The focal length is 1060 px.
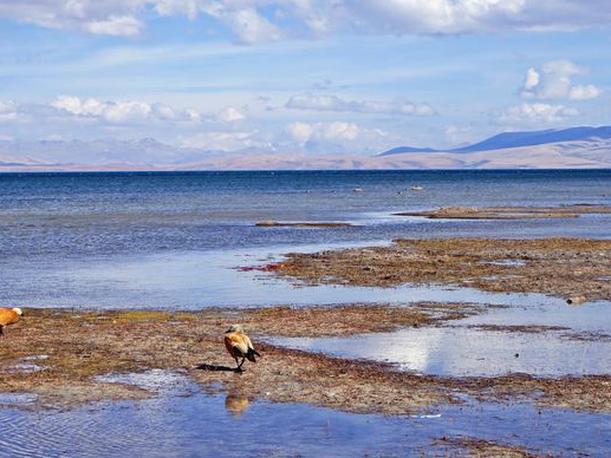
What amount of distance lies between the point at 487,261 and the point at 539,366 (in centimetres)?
2369

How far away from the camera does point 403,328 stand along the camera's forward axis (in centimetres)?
2789

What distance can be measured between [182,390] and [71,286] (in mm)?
18974

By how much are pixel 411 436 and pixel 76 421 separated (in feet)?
18.3

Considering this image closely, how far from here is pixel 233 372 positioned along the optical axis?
22.0 m

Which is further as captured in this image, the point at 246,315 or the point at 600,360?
the point at 246,315

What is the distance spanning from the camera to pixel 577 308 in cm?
3142

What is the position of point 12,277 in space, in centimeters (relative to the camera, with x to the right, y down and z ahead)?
(-1126, 189, 4096)

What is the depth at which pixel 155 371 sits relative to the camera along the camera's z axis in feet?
72.7

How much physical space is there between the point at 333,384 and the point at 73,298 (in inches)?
640

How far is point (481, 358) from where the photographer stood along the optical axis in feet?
77.0

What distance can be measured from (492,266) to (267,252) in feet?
42.8

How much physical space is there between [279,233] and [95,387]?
46503mm

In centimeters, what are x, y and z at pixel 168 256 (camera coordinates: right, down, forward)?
(-654, 133, 5076)

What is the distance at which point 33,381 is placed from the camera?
20883 millimetres

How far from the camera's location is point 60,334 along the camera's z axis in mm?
26817

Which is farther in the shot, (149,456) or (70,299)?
(70,299)

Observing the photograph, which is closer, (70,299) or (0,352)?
(0,352)

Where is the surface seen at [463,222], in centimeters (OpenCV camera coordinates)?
(1155, -47, 7721)

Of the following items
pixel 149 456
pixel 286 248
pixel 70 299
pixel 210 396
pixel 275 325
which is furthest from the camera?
pixel 286 248

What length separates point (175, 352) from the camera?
24269 millimetres

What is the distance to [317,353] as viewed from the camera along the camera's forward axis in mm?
24330

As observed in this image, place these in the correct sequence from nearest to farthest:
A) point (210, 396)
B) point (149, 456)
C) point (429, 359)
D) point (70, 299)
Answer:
point (149, 456) → point (210, 396) → point (429, 359) → point (70, 299)
